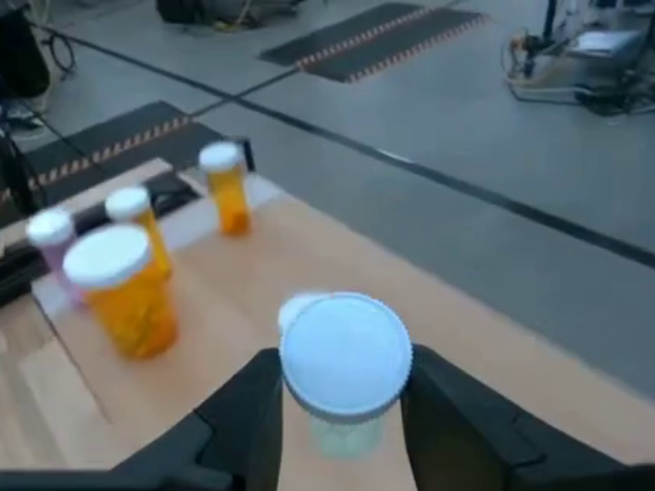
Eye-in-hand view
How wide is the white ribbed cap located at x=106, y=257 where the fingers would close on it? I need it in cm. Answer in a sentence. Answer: The real width of the white ribbed cap located at x=106, y=257 is roughly 4.4 cm.
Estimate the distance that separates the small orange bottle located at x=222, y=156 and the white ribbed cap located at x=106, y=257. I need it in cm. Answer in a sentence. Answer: The straight-line distance between the small orange bottle located at x=222, y=156 and the white ribbed cap located at x=106, y=257 is 11.8 cm.
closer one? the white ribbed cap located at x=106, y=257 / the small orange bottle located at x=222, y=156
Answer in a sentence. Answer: Of the white ribbed cap located at x=106, y=257 and the small orange bottle located at x=222, y=156, the one in front from the camera's view is the white ribbed cap.
